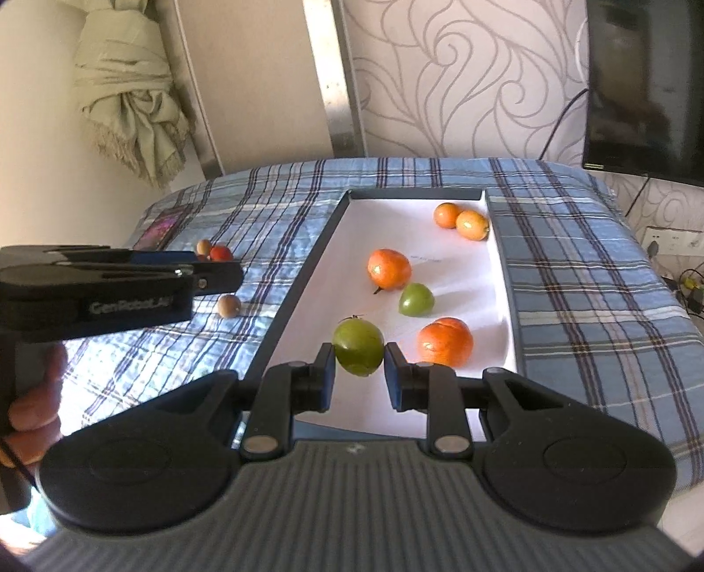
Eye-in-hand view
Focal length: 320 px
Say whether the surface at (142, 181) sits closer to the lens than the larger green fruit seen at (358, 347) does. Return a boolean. False
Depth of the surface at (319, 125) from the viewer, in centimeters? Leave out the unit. 60.4
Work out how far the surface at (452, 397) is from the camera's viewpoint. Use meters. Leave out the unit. 0.075
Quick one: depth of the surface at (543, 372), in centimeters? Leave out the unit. 20.5
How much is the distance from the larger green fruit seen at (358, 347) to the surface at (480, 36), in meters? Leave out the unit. 0.619
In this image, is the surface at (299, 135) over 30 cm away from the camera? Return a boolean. True
